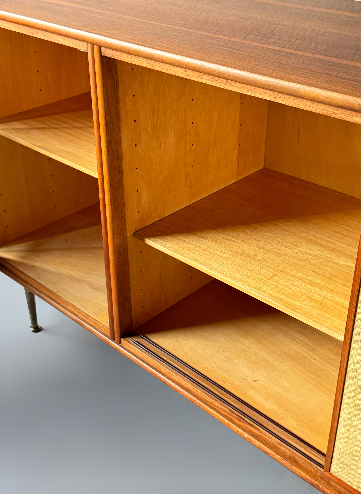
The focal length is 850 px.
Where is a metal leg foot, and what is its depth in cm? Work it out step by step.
Pixel: (32, 311)
Edges: (26, 288), (36, 332)
Size in pixels = sqrt((36 - 26)^2 + (332 - 288)^2) = 45 px
Actual size: about 15.0 cm
Distance from the camera = focal length * actual size / size in pixels = 850 * 15.0 / 45 = 283.3 cm
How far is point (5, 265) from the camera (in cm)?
260.6
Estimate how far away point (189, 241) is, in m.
2.08
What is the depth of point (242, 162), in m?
2.32
